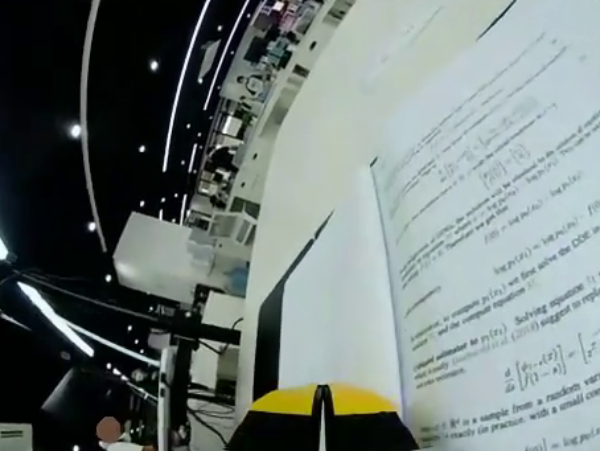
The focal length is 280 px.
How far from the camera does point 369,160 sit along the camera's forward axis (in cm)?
22.8

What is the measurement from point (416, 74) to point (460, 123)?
10.7 centimetres

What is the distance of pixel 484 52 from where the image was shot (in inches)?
4.40

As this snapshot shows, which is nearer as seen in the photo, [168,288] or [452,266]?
[452,266]

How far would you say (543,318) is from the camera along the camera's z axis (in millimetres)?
56

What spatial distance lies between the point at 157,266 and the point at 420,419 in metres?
4.512

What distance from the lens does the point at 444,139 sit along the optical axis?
12.8 centimetres

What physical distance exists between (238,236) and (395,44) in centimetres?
313.2

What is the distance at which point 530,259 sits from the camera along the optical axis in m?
0.068

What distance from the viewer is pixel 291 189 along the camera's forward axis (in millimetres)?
472

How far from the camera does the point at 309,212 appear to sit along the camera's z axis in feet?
1.109

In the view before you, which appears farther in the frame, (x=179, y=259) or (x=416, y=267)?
(x=179, y=259)

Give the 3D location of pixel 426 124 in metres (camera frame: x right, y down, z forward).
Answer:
(0.073, -0.062, 0.148)

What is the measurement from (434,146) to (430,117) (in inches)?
1.00

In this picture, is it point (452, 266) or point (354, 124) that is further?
point (354, 124)

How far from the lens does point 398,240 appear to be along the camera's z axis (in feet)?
0.467

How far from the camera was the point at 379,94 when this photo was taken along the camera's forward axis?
0.829 ft

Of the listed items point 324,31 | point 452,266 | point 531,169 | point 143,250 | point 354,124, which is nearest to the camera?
point 531,169

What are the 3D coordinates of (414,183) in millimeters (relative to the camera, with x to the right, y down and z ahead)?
(62, -25, 143)

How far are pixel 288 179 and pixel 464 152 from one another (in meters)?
0.429

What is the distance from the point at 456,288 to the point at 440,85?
0.128 metres

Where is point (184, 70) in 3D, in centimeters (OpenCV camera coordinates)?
(-216.4, -295.2, 432.7)

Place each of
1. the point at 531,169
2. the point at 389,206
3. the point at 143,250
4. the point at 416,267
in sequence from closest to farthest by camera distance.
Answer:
1. the point at 531,169
2. the point at 416,267
3. the point at 389,206
4. the point at 143,250
